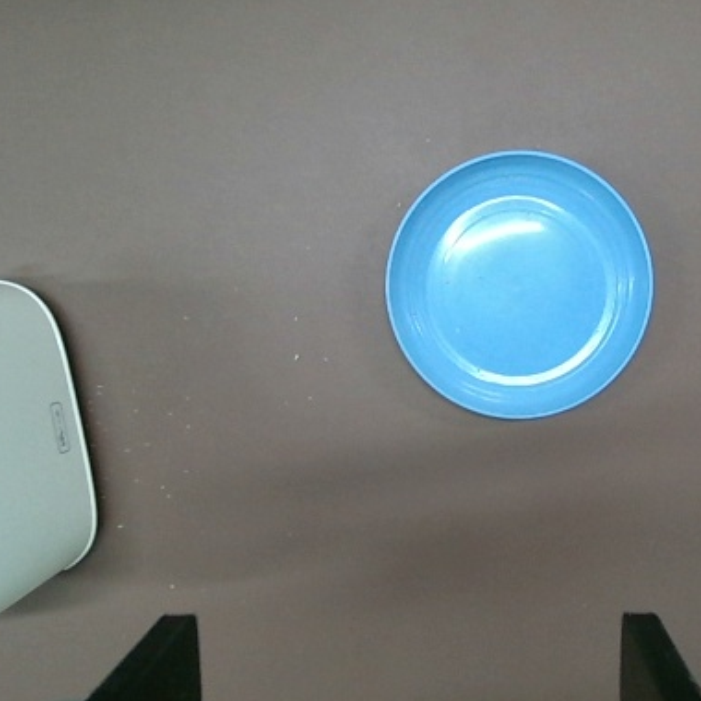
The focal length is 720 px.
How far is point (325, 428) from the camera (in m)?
0.564
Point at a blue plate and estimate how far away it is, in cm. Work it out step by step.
Position in the image: (519, 268)
Edges: (386, 285), (652, 285)
Size in pixels = 652 - 386 = 266 px
Real size ≈ 19.8 cm
Depth = focal length * real size / size in pixels = 720 * 19.8 / 266 = 53.6 cm
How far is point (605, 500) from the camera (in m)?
0.571
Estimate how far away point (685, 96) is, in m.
0.541
